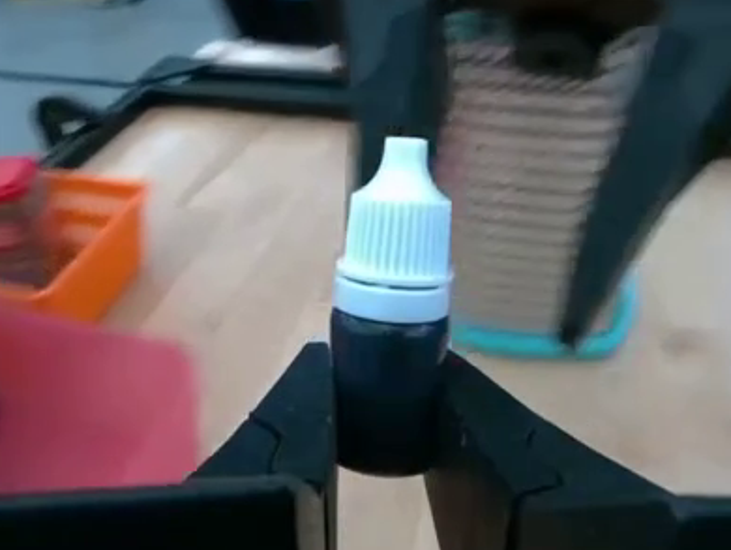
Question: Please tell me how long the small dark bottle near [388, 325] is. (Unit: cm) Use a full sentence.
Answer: At its longest, the small dark bottle near [388, 325] measures roughly 4.8 centimeters.

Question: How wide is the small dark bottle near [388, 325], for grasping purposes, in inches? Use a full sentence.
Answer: The small dark bottle near [388, 325] is roughly 0.6 inches across.

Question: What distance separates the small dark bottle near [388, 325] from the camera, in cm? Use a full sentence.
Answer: The distance between the lens and the small dark bottle near [388, 325] is 8.2 centimeters.

